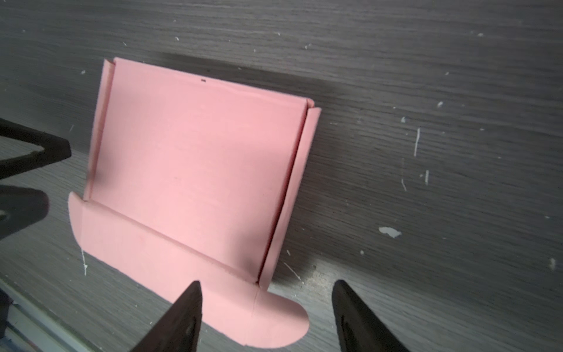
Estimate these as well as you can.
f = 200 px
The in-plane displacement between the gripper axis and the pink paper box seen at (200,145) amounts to 4cm to the left and 5cm up.
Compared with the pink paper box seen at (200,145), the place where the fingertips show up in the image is lower.
